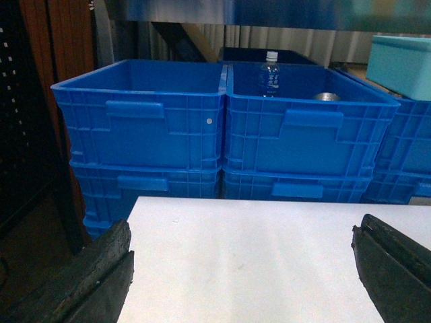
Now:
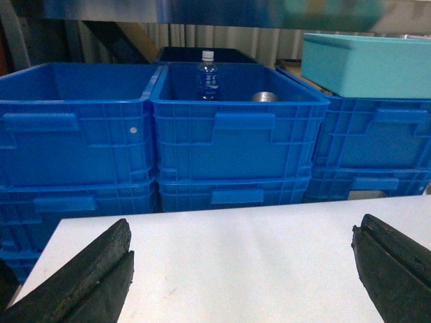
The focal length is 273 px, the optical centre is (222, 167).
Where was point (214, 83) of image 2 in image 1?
[276, 82]
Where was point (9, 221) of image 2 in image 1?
[94, 194]
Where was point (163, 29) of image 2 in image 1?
[220, 30]
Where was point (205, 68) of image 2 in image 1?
[268, 68]
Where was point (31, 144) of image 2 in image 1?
[123, 128]
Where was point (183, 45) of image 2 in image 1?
[237, 45]
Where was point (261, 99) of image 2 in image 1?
[324, 100]
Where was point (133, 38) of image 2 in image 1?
[195, 38]
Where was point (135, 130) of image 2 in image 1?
[210, 121]
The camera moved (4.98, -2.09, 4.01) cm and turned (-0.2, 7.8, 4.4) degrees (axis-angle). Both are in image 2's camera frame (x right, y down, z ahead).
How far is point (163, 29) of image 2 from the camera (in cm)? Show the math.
In image 1: (220, 30)
Lens distortion: small
With the camera's turn undone = (220, 30) rotated by (0.2, -7.8, -4.4) degrees = (172, 29)
Disparity in x = 172 - 163 = 9 px, too small to triangulate
Estimated depth ≈ 175.5 cm
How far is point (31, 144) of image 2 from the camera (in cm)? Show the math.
In image 1: (123, 128)
Lens distortion: small
With the camera's turn undone = (123, 128) rotated by (0.2, -7.8, -4.4) degrees = (75, 134)
Disparity in x = 75 - 31 = 44 px
Pixels from centre = 75 - 222 = -147 px
Depth = (focal length × move right - pixels from centre × move ahead) / disparity = (273 × 4.98 - (-147) × 4.01) / 44 = (1359.54 - (-589.47)) / 44 = 1949.01 / 44 = 44.3 cm
